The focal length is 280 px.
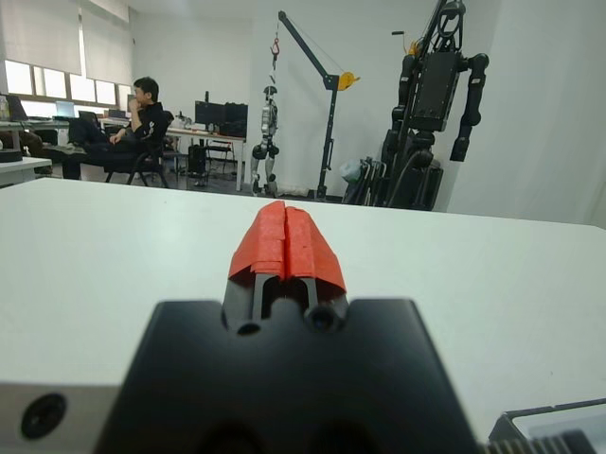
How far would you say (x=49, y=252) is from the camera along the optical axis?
11.80 inches

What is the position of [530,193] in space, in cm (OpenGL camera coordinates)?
(156.2, 28.2, -179.3)

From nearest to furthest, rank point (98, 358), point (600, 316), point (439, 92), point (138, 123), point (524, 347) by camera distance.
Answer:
point (98, 358), point (524, 347), point (600, 316), point (439, 92), point (138, 123)

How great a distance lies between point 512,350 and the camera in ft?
0.790

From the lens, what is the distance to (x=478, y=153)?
6.147ft

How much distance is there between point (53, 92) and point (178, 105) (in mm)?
1346

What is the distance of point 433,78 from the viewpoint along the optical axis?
1.261 meters

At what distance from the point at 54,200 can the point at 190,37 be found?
12.958ft

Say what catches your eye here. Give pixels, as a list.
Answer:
- person (128, 128)

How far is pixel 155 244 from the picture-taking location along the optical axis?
349mm

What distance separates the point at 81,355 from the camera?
0.605 feet

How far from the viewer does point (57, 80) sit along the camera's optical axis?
124.44 inches

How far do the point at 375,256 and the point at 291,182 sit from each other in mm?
2397

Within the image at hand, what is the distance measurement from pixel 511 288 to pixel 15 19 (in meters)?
4.318

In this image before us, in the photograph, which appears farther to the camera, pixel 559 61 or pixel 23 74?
pixel 23 74

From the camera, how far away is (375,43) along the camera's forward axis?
2.339 metres

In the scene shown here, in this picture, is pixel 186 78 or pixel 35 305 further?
pixel 186 78

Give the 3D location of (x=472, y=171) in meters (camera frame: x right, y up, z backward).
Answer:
(1.257, 0.445, -1.911)
